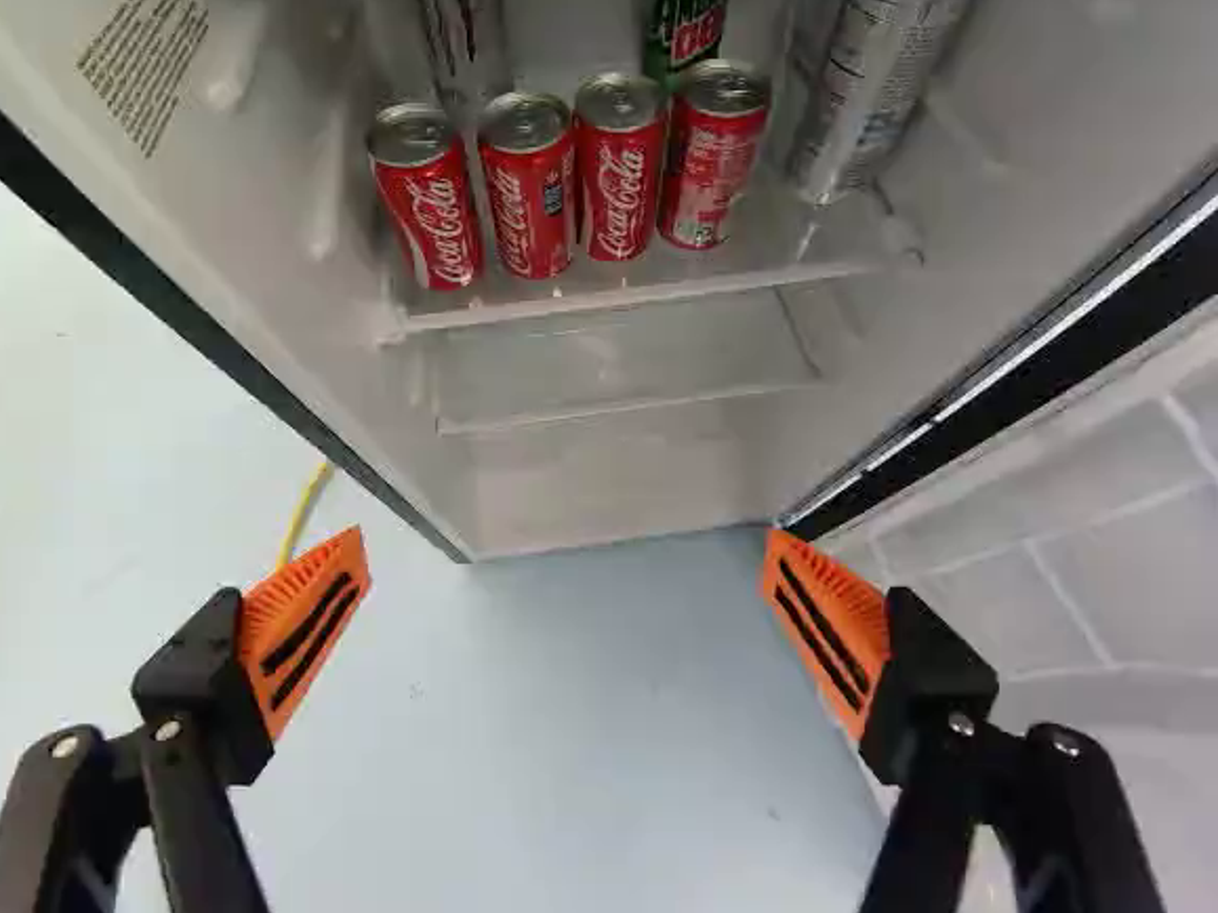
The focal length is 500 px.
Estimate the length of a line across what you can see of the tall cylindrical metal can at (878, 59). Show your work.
Physical size ≈ 6.3 cm
Endpoints: (832, 36), (924, 82)
Apparent size = √((924 − 832)² + (82 − 36)²) = 103 px
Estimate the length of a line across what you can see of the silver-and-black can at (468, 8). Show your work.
Physical size ≈ 6.0 cm
Endpoints: (419, 17), (502, 3)
Apparent size = √((502 − 419)² + (17 − 3)²) = 84 px
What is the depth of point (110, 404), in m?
0.796
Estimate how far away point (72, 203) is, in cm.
15.9
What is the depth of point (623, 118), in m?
0.287
